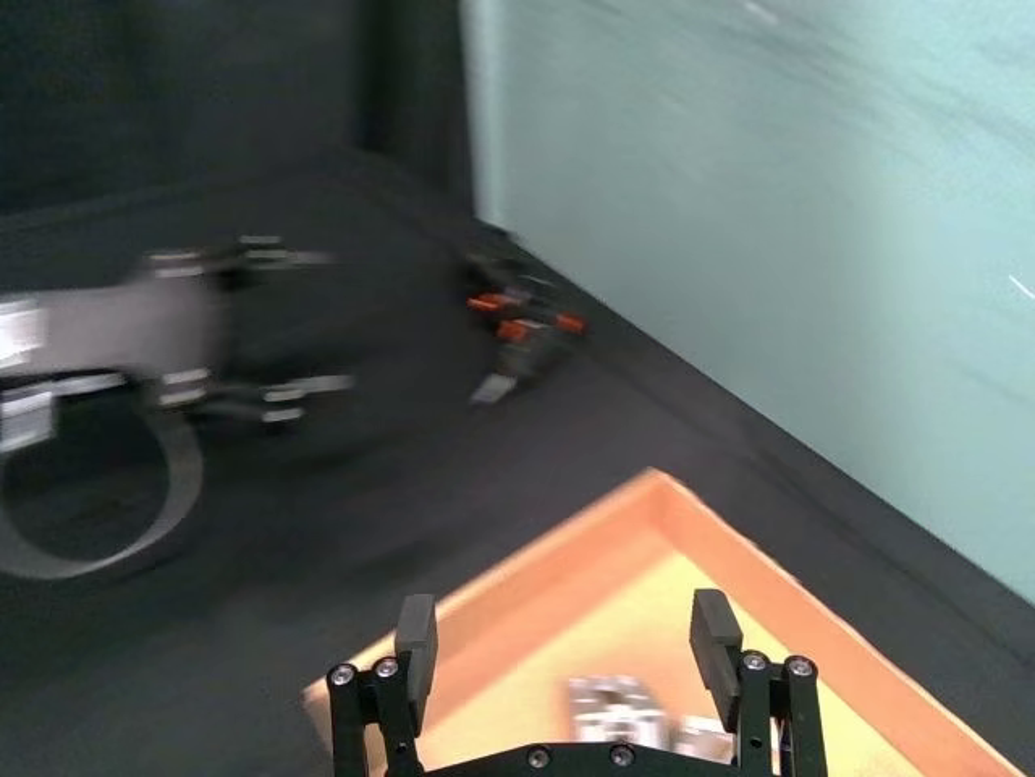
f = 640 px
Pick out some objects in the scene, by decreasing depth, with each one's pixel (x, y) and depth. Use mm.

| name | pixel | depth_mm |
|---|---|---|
| black and orange clamp | [536, 327] | 456 |
| orange open box | [607, 591] | 330 |
| silver metallic block | [602, 708] | 273 |

